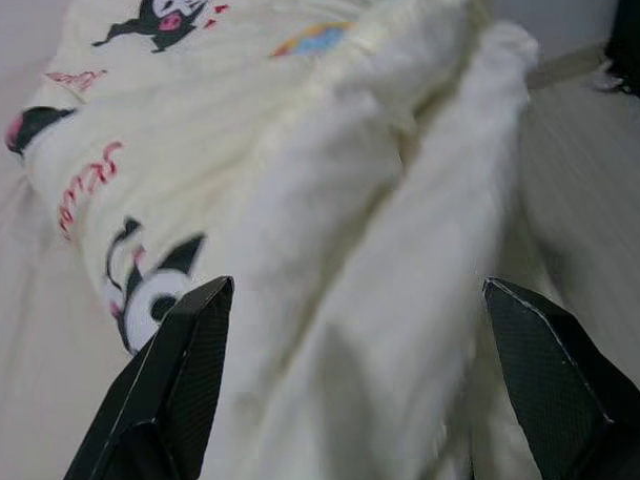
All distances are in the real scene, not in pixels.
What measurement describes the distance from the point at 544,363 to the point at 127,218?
30.8cm

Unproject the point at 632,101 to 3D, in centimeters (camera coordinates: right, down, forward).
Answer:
(69.2, -30.8, 92.6)

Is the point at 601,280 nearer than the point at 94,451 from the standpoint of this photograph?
No

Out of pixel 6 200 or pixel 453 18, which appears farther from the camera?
pixel 6 200

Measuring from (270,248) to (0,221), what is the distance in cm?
51.9

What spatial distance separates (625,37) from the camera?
32.58 inches

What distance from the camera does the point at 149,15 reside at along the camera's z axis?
0.683 metres

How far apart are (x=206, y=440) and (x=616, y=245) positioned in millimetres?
923

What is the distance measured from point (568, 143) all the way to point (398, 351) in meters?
0.944

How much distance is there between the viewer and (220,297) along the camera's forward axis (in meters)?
0.101

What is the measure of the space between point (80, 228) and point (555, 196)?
0.856m

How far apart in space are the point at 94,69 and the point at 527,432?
0.721m

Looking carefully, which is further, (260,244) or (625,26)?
(625,26)

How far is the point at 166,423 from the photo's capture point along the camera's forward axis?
69 mm

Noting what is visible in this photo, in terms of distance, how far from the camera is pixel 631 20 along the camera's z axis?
0.799 m

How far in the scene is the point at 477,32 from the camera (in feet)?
1.054

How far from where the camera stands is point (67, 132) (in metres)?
0.392

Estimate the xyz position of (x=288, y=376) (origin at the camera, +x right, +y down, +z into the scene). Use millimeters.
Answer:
(-12, 54, 167)

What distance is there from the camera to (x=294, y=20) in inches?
20.55

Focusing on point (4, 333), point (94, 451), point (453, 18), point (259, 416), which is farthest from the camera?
point (4, 333)

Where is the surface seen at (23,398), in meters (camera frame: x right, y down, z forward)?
(-0.244, 0.130, 0.354)

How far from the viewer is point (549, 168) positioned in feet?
2.957

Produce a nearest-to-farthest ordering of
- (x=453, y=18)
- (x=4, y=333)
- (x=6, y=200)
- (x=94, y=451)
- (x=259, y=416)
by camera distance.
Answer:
1. (x=94, y=451)
2. (x=259, y=416)
3. (x=453, y=18)
4. (x=4, y=333)
5. (x=6, y=200)
